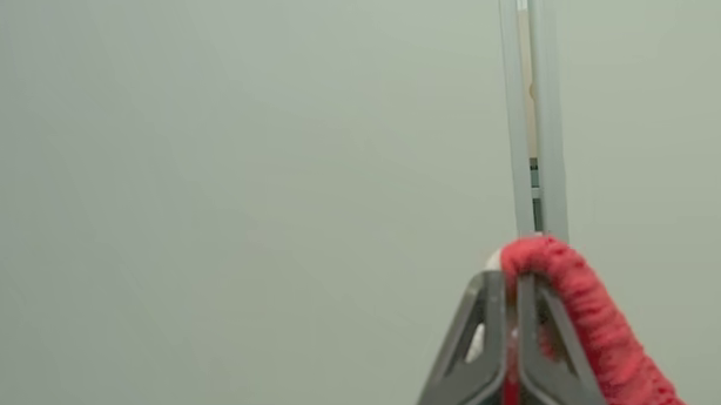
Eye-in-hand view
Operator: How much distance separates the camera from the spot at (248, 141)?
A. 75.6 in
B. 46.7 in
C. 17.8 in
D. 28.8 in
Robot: D
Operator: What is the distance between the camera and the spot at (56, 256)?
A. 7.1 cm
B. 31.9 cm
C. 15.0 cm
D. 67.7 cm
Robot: D
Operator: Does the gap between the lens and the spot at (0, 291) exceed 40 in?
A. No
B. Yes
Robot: A
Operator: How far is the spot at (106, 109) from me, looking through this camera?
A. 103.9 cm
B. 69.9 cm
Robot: B
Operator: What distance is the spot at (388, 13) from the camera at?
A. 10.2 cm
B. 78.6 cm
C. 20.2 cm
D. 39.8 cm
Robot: B
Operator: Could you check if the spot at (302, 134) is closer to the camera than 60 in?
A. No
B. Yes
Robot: B
